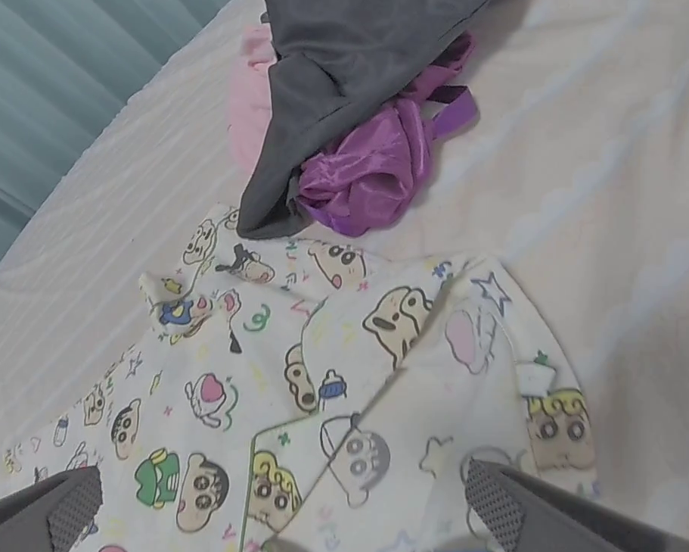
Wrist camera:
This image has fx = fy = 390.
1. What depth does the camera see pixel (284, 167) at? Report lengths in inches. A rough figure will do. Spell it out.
Eleven inches
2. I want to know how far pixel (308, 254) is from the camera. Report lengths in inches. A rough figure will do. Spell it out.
Eleven inches
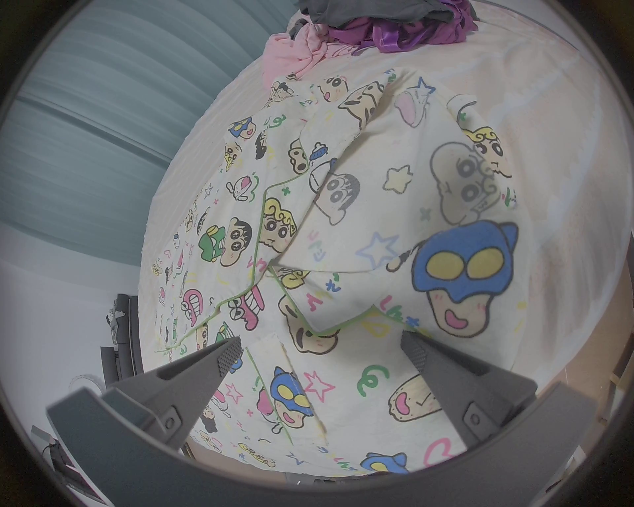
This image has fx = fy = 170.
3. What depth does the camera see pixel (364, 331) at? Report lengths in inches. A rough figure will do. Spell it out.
Three inches
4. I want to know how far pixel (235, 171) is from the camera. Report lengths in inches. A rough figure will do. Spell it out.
Eight inches
